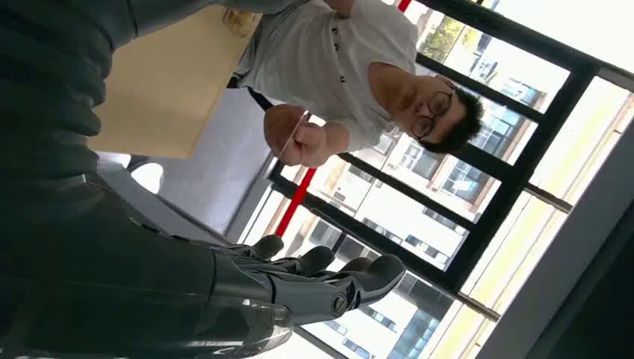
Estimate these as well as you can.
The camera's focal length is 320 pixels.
Estimate depth: the point at <229, 212>.
a) 3.59 m
b) 6.57 m
Answer: a)
Calculate the distance from the point at <580, 157> to the point at <229, 212>.
a) 3.70 m
b) 6.56 m
Answer: a)
How far is the point at <265, 29> from me, looking through this camera?
a) 1.05 m
b) 3.24 m
c) 1.84 m
d) 0.59 m
Answer: a)
